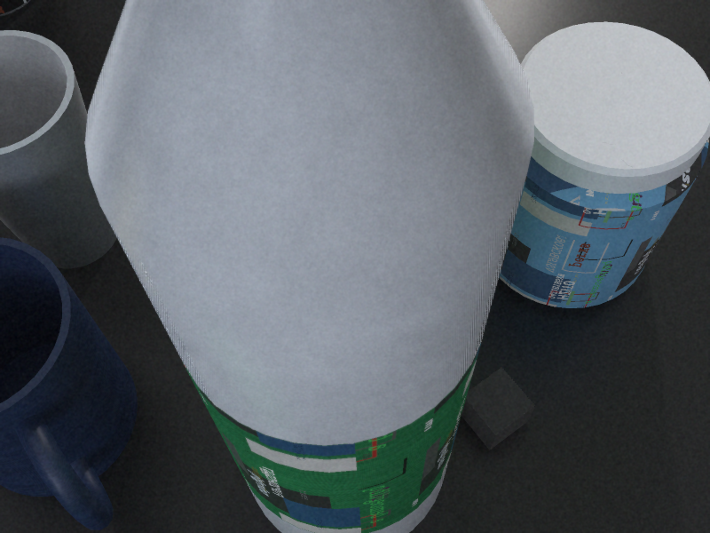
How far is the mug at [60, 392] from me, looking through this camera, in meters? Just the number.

0.301

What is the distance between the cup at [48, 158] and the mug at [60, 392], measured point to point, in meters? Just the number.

0.096

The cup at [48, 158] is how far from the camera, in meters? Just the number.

0.336

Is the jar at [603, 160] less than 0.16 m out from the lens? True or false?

false

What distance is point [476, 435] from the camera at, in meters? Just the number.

0.371

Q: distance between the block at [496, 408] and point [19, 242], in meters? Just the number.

0.201

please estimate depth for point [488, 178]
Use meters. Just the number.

0.147

